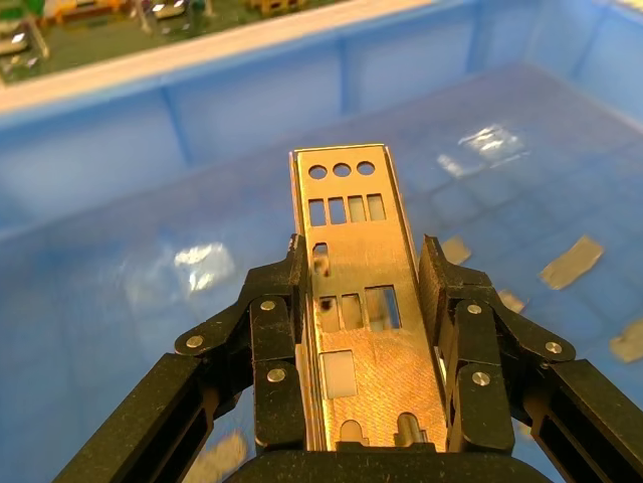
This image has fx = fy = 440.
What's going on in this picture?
A black two-fingered gripper is holding a shiny metal plate with cutouts above a blue bin.
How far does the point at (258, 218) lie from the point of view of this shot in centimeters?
approx. 28.2 cm
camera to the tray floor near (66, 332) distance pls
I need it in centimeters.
approx. 24.0 cm
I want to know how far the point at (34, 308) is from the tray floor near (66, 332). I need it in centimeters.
approx. 2.9 cm
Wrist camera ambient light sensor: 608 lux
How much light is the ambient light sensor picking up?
The ambient light sensor reads 608 lux.
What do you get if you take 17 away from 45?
28
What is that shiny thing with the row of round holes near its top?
It's a thin metal plate or bracket with round and rectangular cutouts.
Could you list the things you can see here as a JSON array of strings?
["black gripper fingers", "metal plate with cutouts", "blue bin", "pieces of tape", "green circuit board"]
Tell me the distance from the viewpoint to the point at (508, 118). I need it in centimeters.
approx. 33.3 cm
